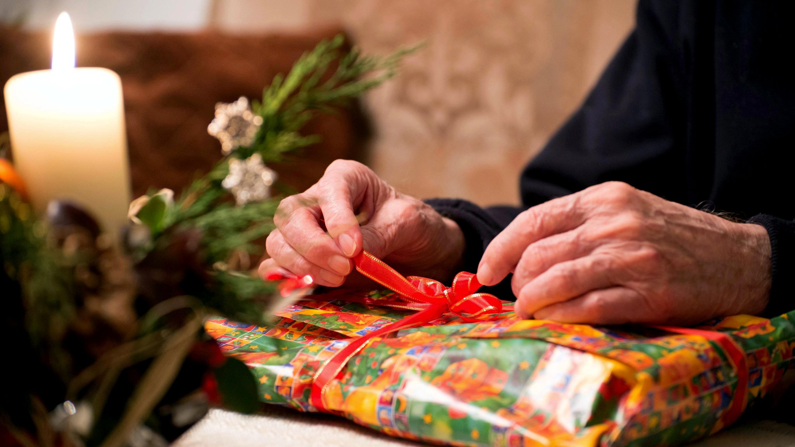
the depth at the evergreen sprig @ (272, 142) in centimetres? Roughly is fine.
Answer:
57 cm from the camera.
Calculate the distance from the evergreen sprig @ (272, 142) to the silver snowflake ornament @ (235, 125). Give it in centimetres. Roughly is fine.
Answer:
approx 3 cm
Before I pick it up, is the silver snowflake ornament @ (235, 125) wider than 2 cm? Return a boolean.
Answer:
true
